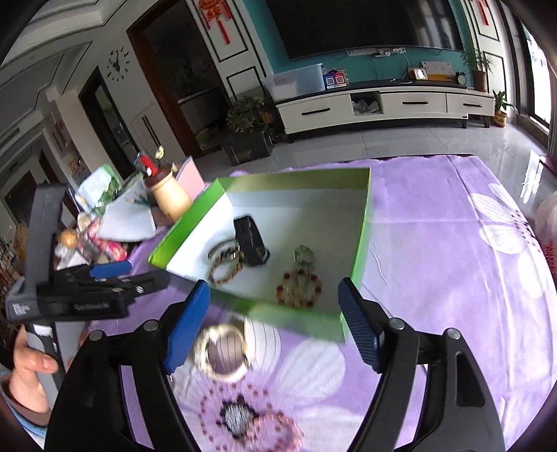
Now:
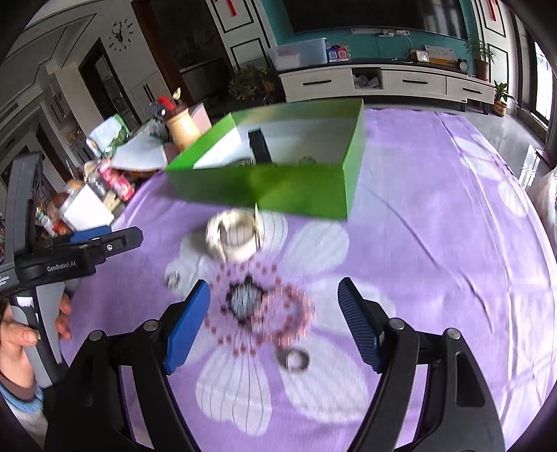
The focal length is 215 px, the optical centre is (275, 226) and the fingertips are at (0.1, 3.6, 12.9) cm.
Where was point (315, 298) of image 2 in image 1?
[305, 426]
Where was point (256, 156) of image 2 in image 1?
[244, 252]
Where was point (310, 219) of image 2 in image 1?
[304, 337]
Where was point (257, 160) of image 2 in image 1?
[245, 257]
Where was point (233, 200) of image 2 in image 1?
[221, 304]
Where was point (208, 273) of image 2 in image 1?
[201, 384]
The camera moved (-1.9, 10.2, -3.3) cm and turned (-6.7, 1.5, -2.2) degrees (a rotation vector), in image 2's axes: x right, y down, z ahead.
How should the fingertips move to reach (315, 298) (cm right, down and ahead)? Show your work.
Match in image 1: (305, 426)
Lens distortion: too large to triangulate
Depth by eye ≈ 18.4 cm
Right of the camera ≈ 3.6 cm
Down from the camera ≈ 6.6 cm
From the fingertips = (right, down, depth) − fingertips = (3.6, 6.6, 18.4) − (0.1, 3.6, 12.9) = (3.5, 3.0, 5.5) cm
Would the fingertips close on that exact spot? no
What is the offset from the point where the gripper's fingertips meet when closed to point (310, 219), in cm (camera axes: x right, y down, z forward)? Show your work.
Match in image 1: (304, 337)
Lens distortion: too large to triangulate
Depth by eye ≈ 24.9 cm
Right of the camera = (x − centre x) × depth ÷ focal length = (310 − 275) × 24.9 ÷ 215 = 4.1 cm
Down from the camera = (y − centre y) × depth ÷ focal length = (219 − 226) × 24.9 ÷ 215 = -0.8 cm
From the fingertips = (right, down, depth) − fingertips = (4.1, -0.8, 24.9) − (0.1, 3.6, 12.9) = (4.0, -4.4, 12.0) cm
Would the fingertips close on that exact spot? no
